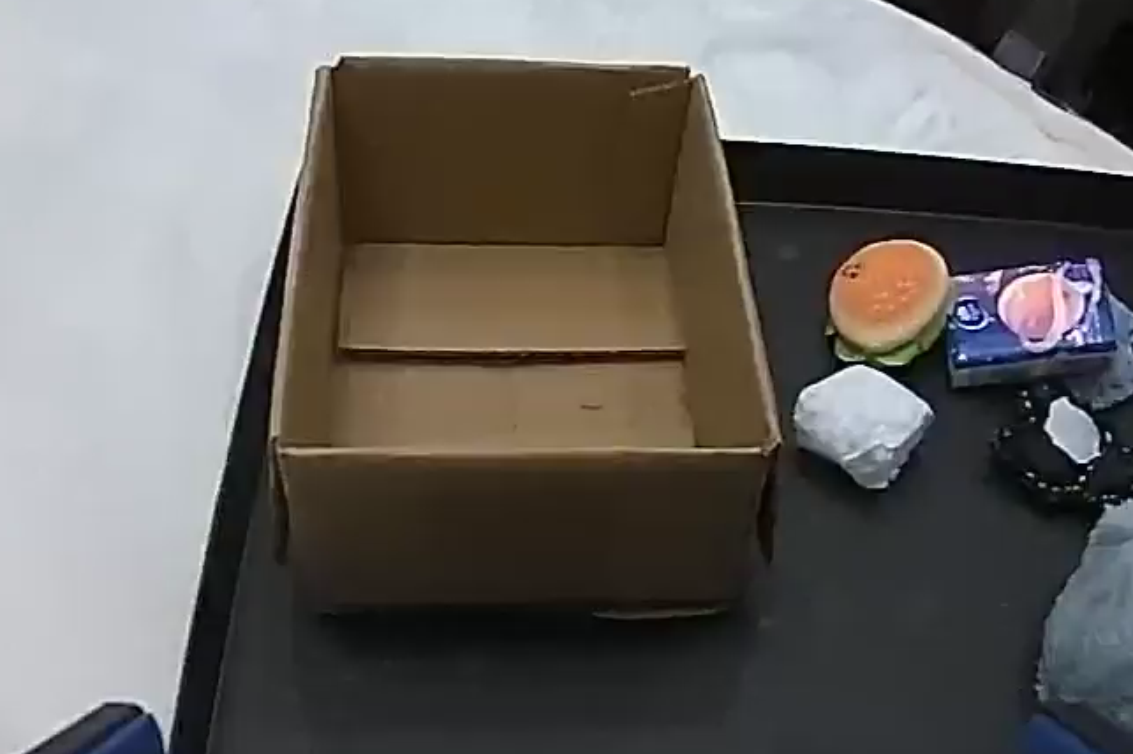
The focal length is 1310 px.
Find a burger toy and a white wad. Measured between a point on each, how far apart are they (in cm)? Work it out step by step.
Burger toy: pixel (888, 298), depth ≈ 51.9 cm
White wad: pixel (862, 427), depth ≈ 48.0 cm
Gap across the image ≈ 5.5 cm
Depth gap = 51.9 − 48.0 = 3.9 cm
Distance = √(gap across the image² + depth gap²) = √(5.5² + 3.9²) = 6.7 cm
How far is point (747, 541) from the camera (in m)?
0.41
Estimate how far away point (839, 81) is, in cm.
66.1
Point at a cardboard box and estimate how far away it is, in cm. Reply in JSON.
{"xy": [518, 330], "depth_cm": 52.2}
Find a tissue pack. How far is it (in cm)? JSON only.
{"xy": [1038, 321], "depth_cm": 51.5}
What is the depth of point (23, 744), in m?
0.40
